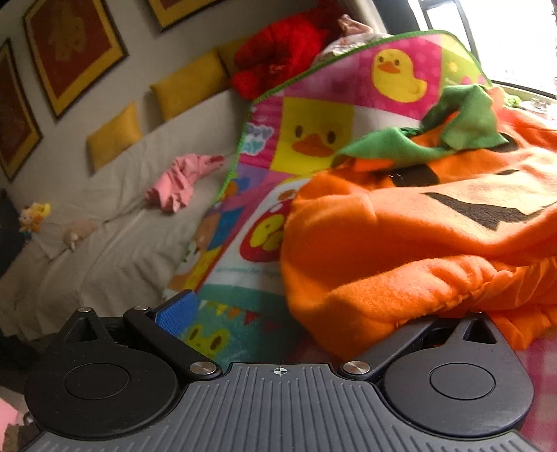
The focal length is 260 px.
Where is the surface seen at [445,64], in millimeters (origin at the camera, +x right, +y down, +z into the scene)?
(362, -357, 389)

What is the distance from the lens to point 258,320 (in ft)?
0.618

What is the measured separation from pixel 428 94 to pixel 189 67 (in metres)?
1.082

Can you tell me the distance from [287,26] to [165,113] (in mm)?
708

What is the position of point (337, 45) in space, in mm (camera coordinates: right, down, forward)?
(184, -577, 647)

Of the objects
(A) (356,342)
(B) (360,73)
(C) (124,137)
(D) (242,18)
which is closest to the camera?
(A) (356,342)

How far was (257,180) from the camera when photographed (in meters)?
0.633

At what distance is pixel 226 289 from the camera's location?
0.822 feet

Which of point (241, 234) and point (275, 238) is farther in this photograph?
point (241, 234)

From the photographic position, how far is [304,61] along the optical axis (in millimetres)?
761

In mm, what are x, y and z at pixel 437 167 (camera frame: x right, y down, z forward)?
(163, -65, 227)

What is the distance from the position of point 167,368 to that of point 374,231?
122 mm

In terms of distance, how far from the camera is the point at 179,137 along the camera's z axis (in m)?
1.065

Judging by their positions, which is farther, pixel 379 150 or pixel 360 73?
pixel 360 73

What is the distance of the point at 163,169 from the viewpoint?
1097mm

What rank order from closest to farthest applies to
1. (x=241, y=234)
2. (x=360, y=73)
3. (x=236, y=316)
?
(x=236, y=316)
(x=241, y=234)
(x=360, y=73)

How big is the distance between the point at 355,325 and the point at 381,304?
15 millimetres

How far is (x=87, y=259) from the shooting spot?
83.8 centimetres

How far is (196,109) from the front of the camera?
104.3 cm

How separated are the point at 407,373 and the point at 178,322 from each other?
0.097 meters

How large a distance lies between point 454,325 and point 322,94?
0.559 m

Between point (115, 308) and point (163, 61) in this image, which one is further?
point (163, 61)

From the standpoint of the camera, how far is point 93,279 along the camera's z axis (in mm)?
724
